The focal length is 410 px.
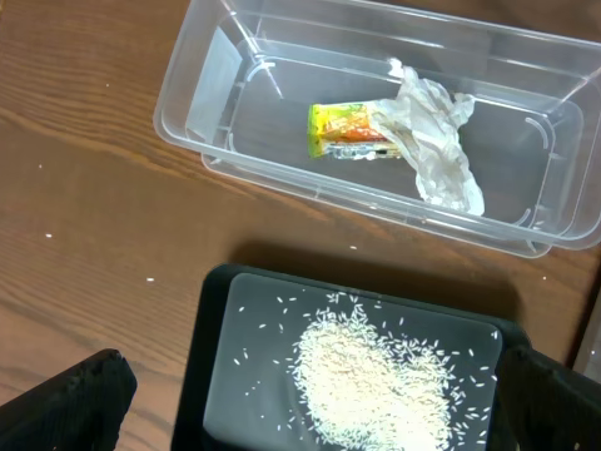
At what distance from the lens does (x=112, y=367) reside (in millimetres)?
90

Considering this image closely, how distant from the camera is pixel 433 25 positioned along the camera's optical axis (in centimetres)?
28.8

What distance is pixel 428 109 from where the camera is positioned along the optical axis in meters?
0.32

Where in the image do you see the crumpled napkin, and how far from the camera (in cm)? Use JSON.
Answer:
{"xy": [438, 149], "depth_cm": 31.8}

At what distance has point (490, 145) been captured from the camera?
35.5 cm

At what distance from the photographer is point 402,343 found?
0.35 meters

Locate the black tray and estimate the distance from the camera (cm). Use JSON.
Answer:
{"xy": [219, 363], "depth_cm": 38.7}

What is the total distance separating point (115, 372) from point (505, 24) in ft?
1.38

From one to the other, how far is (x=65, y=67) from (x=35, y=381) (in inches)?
13.56

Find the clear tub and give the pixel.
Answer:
(589,149)

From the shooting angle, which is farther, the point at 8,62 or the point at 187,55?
the point at 8,62

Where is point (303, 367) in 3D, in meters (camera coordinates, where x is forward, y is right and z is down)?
(0.370, 0.003, 0.130)

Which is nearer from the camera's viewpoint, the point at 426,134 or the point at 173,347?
the point at 426,134

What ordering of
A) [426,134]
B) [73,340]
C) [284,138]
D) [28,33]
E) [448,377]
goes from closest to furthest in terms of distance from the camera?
[426,134]
[448,377]
[284,138]
[73,340]
[28,33]

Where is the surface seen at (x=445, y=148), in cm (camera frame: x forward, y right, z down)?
(31.6, 11.3, -6.0)

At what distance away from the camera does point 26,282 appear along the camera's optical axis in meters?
0.44

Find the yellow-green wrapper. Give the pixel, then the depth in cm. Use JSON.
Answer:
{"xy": [352, 132], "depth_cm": 35.3}

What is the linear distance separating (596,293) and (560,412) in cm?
32.8

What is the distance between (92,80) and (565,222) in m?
0.48

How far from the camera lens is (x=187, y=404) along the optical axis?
14.39 inches

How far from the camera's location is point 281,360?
14.78 inches
